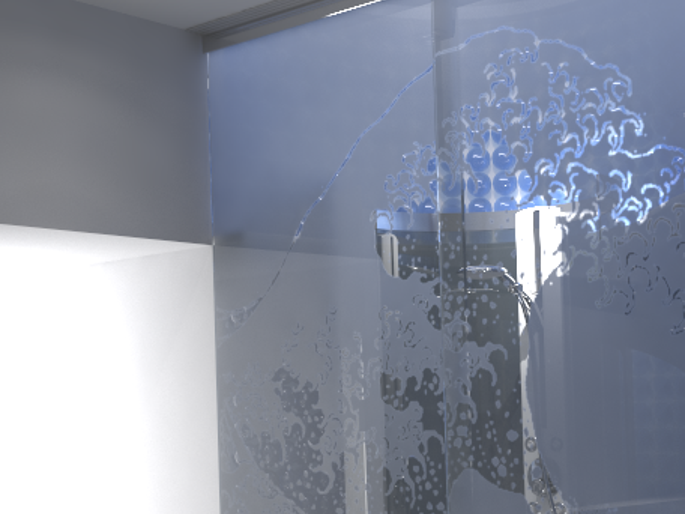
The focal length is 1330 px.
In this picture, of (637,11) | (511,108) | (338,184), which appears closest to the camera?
(637,11)

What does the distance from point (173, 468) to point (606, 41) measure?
221cm

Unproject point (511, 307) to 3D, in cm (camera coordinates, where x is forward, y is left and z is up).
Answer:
(381, -48, -14)

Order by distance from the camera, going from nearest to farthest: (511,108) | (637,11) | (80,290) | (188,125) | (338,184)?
1. (637,11)
2. (511,108)
3. (338,184)
4. (188,125)
5. (80,290)

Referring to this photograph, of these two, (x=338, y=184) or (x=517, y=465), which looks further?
(x=338, y=184)

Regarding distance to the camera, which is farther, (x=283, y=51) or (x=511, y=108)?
(x=283, y=51)

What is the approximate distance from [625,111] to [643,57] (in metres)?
0.15

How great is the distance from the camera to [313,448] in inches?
170

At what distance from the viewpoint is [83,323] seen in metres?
5.22

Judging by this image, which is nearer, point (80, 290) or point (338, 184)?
point (338, 184)

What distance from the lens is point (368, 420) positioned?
4.17 metres

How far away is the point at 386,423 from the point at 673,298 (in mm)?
1049

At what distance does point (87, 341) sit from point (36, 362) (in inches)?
13.8

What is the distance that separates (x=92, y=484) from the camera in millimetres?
5126

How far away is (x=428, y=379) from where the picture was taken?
403 cm

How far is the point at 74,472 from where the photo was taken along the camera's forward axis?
521cm

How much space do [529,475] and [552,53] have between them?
3.87ft

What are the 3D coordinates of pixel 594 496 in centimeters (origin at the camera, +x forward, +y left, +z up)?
(359, -68, -65)

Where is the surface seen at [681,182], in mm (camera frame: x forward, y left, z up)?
(3487, -873, 189)

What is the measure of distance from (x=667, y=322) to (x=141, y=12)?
2.09m

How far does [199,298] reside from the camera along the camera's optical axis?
15.7ft

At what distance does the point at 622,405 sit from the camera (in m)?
3.55

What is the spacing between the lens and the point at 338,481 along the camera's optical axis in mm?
4240
